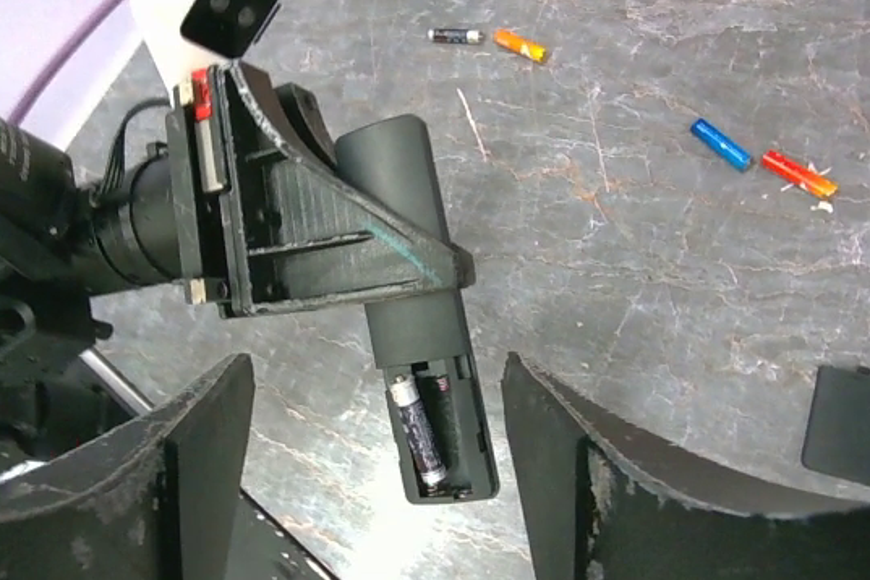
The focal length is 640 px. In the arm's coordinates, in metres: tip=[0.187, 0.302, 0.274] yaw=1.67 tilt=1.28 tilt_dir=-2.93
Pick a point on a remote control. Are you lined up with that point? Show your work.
Remote control: at (436, 391)
Going straight down, the gripper lands at: (474, 431)
Gap right in the image ≈ -0.013 m
Gap up in the image ≈ 0.015 m
Image right, in the arm's axes = (cos(yaw), sin(yaw)) = (cos(1.67), sin(1.67)) = (-0.099, 0.995)
Image up, in the arm's axes = (-sin(yaw), cos(yaw)) = (-0.995, -0.099)
Move = gap right × image right + gap up × image up = -0.013 × (-0.099, 0.995) + 0.015 × (-0.995, -0.099) = (-0.014, -0.014) m
Target = tip + move = (0.187, 0.302) + (-0.014, -0.014) = (0.173, 0.288) m
Distance to move = √((-0.014)² + (-0.014)²) = 0.01980 m
Lined up (within 0.02 m)? 0.01980 < 0.02, so yes
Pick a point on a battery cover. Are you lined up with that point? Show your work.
Battery cover: at (852, 425)
Going straight down, the gripper lands at: (474, 431)
Gap right in the image ≈ 0.164 m
Gap up in the image ≈ 0.014 m
Image right, in the arm's axes = (cos(yaw), sin(yaw)) = (cos(1.67), sin(1.67)) = (-0.099, 0.995)
Image up, in the arm's axes = (-sin(yaw), cos(yaw)) = (-0.995, -0.099)
Move = gap right × image right + gap up × image up = 0.164 × (-0.099, 0.995) + 0.014 × (-0.995, -0.099) = (-0.030, 0.162) m
Target = tip + move = (0.187, 0.302) + (-0.030, 0.162) = (0.157, 0.464) m
Distance to move = √((-0.030)² + 0.162²) = 0.165 m
Lined up (within 0.02 m)? 0.165 ≥ 0.02, so no
